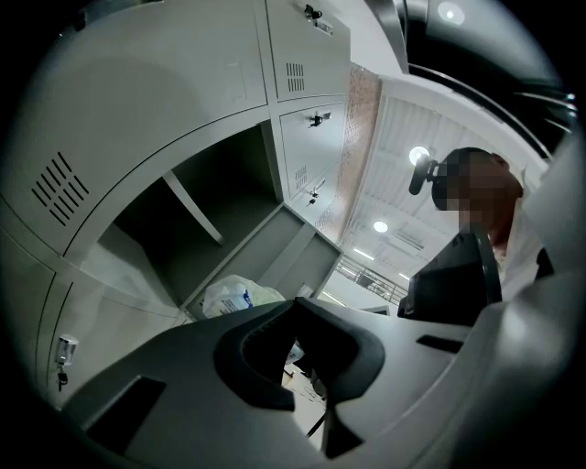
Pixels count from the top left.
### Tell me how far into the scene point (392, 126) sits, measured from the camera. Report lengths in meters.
2.515 meters

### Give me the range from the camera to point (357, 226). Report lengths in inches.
214.9 inches

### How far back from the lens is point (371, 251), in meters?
5.640 meters

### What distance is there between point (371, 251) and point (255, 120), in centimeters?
653.1 centimeters

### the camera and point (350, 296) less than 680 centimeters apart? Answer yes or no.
yes

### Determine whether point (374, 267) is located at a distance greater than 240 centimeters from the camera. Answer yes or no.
yes

